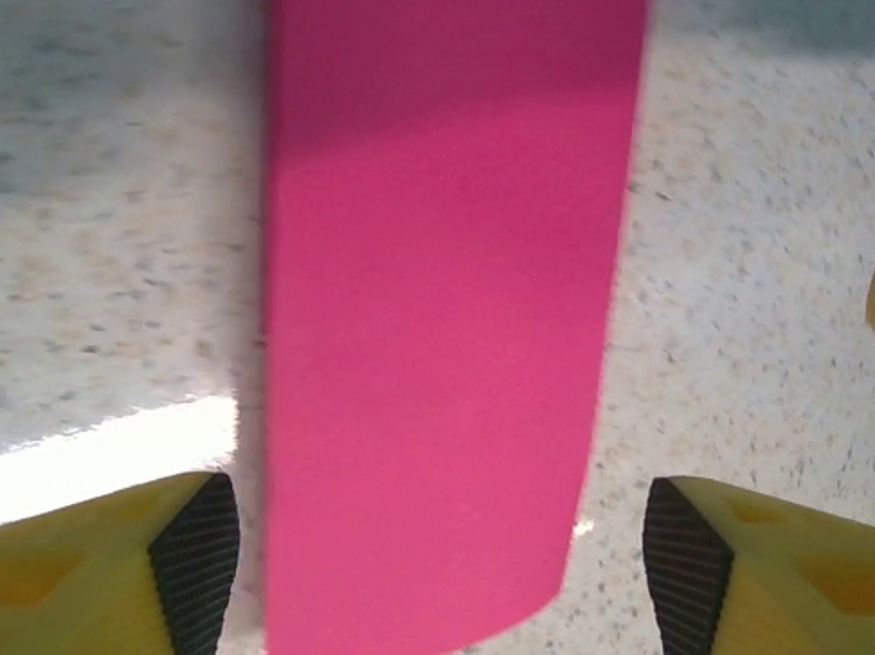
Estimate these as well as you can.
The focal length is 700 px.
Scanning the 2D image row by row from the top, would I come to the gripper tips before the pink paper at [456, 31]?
No.
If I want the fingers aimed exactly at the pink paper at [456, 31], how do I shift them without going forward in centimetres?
0.3 cm right, 4.7 cm up.
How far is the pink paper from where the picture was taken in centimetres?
15.0 cm.
